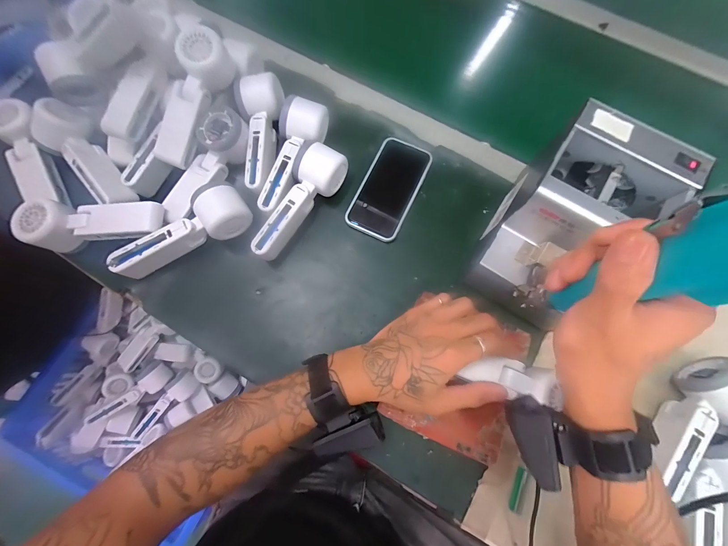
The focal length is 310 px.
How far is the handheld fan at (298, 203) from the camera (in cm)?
39.6
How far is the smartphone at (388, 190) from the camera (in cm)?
42.4
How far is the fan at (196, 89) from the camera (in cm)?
39.4
